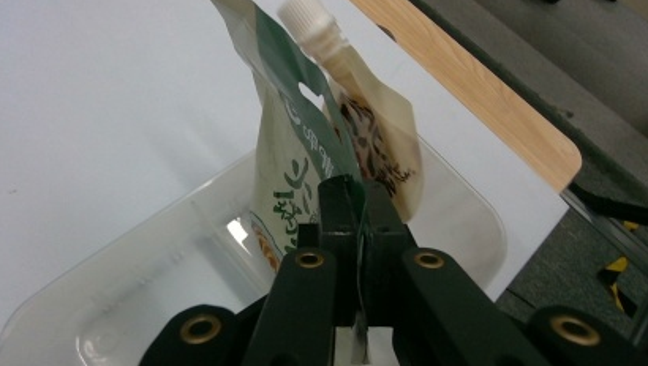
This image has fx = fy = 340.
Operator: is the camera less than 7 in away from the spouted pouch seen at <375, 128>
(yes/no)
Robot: yes
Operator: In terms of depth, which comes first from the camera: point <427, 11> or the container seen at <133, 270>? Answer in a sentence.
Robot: Depth-wise, of point <427, 11> and the container seen at <133, 270>, the nearer is the container seen at <133, 270>.
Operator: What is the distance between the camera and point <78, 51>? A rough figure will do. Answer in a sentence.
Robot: Point <78, 51> sits 11 in from the camera.
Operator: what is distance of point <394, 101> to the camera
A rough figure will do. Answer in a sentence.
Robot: The distance between the lens and point <394, 101> is 4 in.
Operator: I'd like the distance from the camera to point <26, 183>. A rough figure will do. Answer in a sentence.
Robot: From the lens, point <26, 183> is about 9 in away.
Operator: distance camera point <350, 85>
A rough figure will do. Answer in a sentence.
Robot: The range from the camera to point <350, 85> is 4 in.
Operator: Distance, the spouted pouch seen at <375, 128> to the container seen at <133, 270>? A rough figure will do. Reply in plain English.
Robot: Straight-line distance, the spouted pouch seen at <375, 128> to the container seen at <133, 270>: 8 in.
